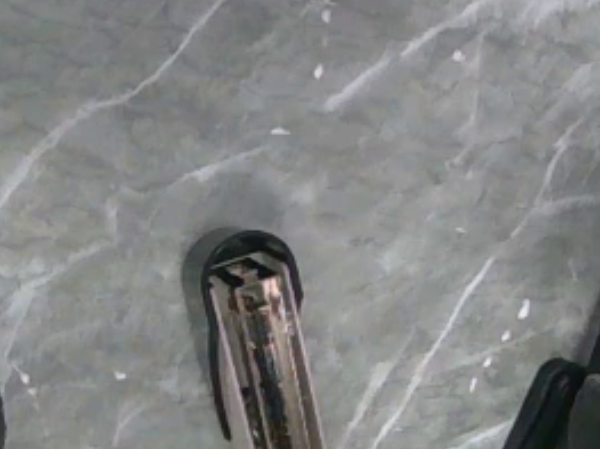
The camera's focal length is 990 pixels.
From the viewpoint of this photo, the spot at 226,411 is 11.3 inches away.
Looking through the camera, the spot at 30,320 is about 10.7 inches away.
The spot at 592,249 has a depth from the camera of 13.3 inches.
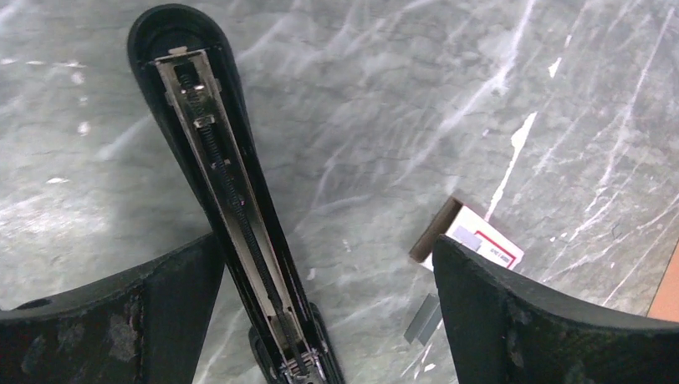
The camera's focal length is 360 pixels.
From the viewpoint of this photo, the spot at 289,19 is 5.2 inches away.
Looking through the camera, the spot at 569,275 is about 10.7 inches away.
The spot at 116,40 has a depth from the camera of 4.5 inches.
